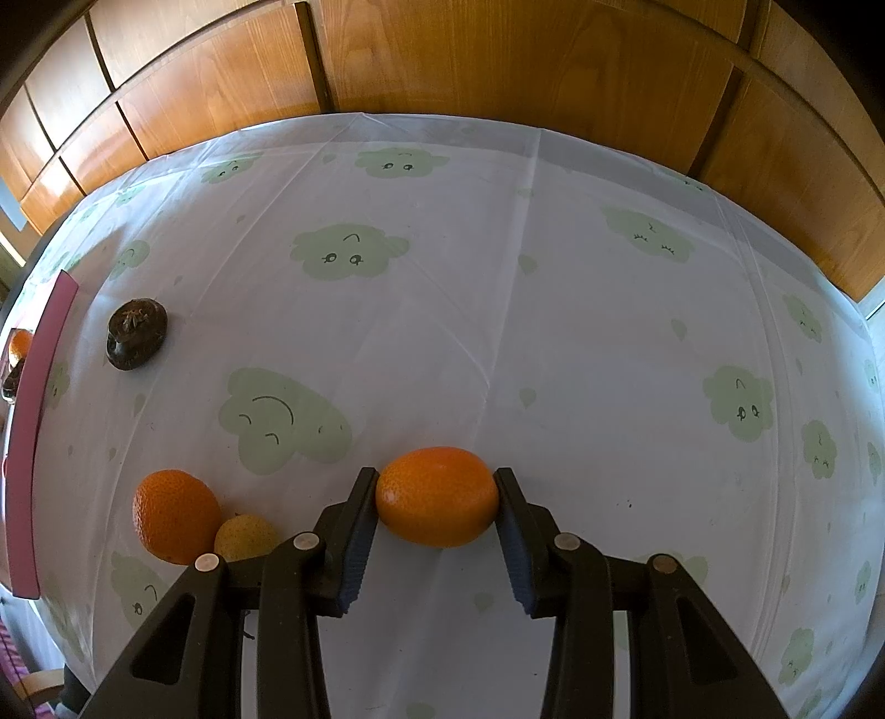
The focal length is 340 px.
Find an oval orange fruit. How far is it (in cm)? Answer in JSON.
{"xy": [437, 496], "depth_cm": 9.5}
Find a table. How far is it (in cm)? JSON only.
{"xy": [498, 310], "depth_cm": 15.2}
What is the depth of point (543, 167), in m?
0.198
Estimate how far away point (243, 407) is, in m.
0.136
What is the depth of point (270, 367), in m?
0.143
